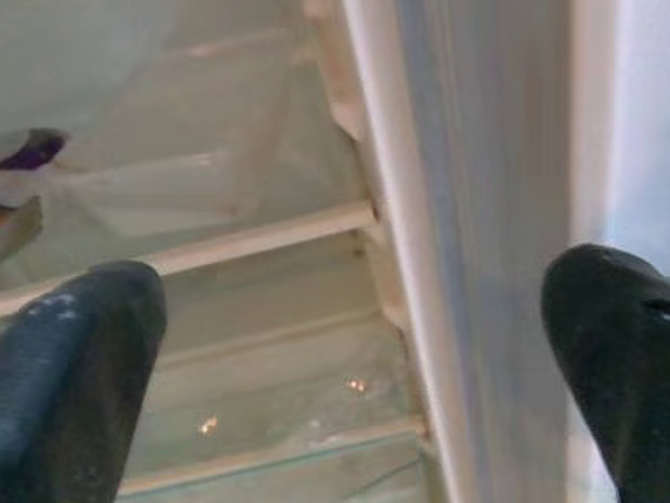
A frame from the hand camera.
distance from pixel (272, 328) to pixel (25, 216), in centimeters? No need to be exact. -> Around 26 cm.
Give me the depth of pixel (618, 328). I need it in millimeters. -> Close to 82 mm.
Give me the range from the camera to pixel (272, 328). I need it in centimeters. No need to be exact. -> The depth is 56 cm.
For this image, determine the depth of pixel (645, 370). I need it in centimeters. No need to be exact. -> About 8 cm.
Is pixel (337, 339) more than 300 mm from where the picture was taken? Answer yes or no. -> Yes.
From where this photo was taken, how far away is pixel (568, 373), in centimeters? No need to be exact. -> 10 cm, roughly.
